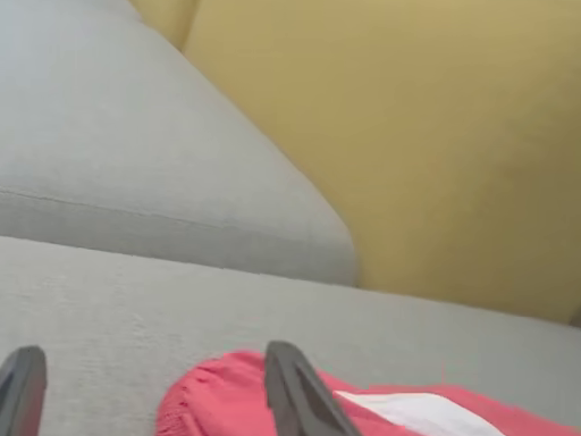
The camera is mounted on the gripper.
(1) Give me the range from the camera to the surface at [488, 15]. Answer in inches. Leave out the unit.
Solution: 29.4
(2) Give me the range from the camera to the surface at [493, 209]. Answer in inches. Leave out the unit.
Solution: 27.6
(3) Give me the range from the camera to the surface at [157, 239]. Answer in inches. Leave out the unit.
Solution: 22.4
